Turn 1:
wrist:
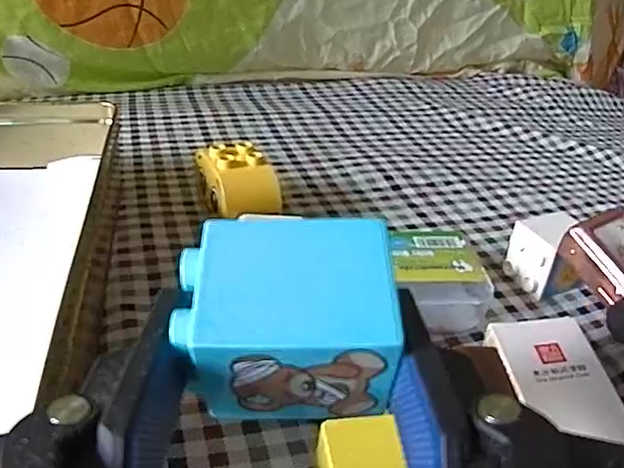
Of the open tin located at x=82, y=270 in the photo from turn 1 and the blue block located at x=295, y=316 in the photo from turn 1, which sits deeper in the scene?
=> The open tin.
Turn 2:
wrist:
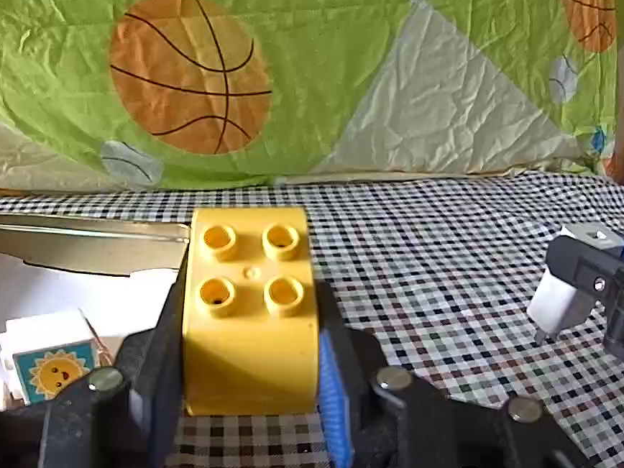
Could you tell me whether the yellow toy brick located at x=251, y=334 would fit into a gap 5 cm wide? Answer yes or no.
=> Yes.
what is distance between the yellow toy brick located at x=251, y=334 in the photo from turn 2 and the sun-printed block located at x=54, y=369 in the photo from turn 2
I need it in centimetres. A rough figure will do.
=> Approximately 12 cm.
